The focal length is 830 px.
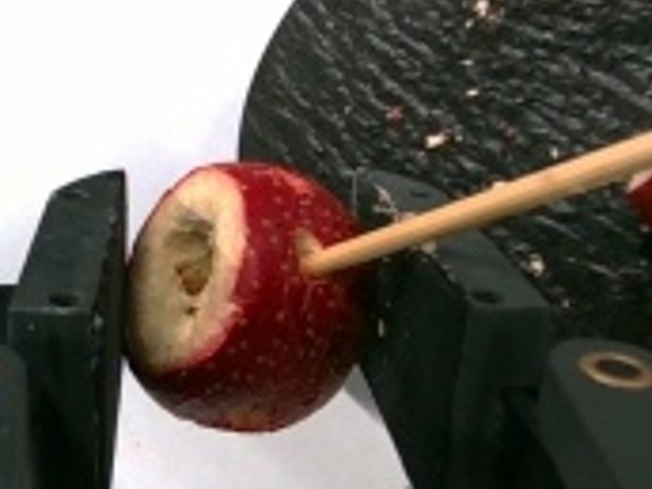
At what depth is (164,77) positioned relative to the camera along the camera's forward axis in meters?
0.32

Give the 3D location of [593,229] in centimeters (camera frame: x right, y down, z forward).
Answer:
(5.4, -0.4, 18.5)

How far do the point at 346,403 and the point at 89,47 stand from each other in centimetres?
24.2

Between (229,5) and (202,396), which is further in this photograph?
(229,5)

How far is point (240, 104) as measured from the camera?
28.6cm

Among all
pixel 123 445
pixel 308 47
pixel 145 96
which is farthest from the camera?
pixel 145 96

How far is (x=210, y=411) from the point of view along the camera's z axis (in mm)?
88

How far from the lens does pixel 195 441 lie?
8.23 inches

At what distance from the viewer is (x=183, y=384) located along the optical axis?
3.37 inches

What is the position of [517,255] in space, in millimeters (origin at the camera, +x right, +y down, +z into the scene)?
(40, 2, 186)

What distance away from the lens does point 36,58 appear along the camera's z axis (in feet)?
1.27

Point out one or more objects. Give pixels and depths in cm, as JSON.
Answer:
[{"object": "cored red fruit", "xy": [248, 297], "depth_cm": 8.4}]

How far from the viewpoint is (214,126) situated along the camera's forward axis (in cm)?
28.5

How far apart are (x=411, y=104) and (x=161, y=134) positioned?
0.11 meters

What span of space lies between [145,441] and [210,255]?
0.464 ft

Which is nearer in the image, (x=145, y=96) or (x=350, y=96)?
(x=350, y=96)

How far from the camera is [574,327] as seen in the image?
0.17 meters

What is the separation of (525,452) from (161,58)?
28.4 centimetres
